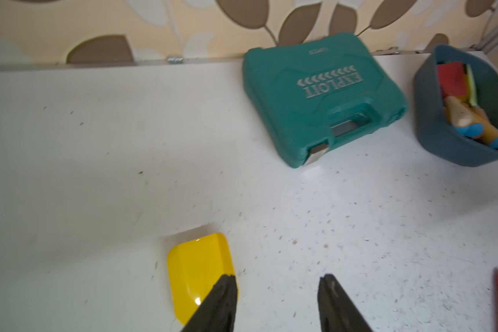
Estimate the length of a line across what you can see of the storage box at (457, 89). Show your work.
Real span ≈ 25.6 cm
Edges: (448, 45), (475, 166)
Span in the image = √((475 − 448)² + (166 − 45)²) = 124 px
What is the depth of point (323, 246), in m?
0.27
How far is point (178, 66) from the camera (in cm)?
34.3
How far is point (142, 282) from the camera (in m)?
0.22
